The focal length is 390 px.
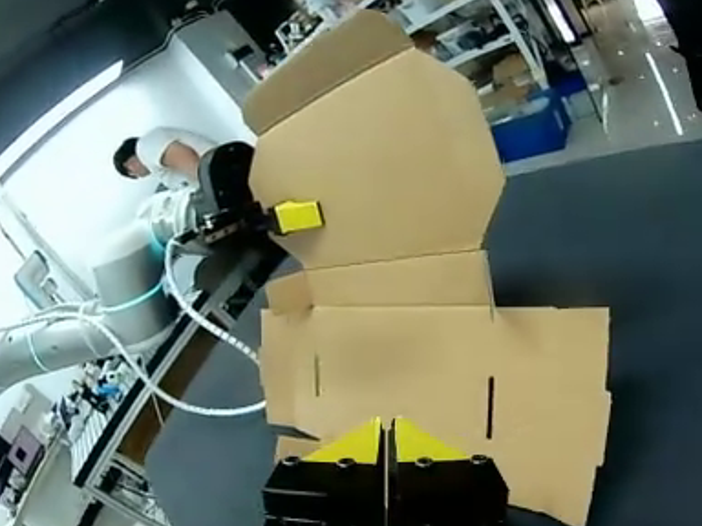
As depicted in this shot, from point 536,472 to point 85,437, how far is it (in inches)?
67.93

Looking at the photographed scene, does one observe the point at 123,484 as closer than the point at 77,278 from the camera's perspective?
No

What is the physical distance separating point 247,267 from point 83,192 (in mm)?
1987

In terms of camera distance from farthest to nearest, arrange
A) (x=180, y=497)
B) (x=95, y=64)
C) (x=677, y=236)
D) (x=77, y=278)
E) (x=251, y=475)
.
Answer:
(x=95, y=64)
(x=77, y=278)
(x=180, y=497)
(x=251, y=475)
(x=677, y=236)

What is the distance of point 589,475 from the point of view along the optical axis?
0.170 meters

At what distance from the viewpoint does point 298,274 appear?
383 millimetres

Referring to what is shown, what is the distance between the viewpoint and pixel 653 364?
8.55 inches

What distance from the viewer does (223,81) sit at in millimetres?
3380

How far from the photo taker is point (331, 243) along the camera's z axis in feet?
1.110

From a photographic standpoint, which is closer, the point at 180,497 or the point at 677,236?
the point at 677,236

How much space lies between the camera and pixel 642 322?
24.9cm

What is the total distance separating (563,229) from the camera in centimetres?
39.8

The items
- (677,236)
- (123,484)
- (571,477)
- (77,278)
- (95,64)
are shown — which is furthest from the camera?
(95,64)

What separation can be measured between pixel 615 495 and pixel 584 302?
0.187 m

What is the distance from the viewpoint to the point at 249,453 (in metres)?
0.459

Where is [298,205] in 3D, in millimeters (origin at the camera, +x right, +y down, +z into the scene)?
(-45, -50, 330)

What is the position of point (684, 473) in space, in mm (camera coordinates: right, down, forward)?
(207, 131, 144)

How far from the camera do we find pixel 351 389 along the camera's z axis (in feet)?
1.100

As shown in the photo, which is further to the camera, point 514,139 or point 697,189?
point 514,139

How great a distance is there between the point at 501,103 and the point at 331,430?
2.552m

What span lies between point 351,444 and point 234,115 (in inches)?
154.62

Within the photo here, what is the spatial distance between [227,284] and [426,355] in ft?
6.047

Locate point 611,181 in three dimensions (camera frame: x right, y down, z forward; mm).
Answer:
(323, -109, 397)
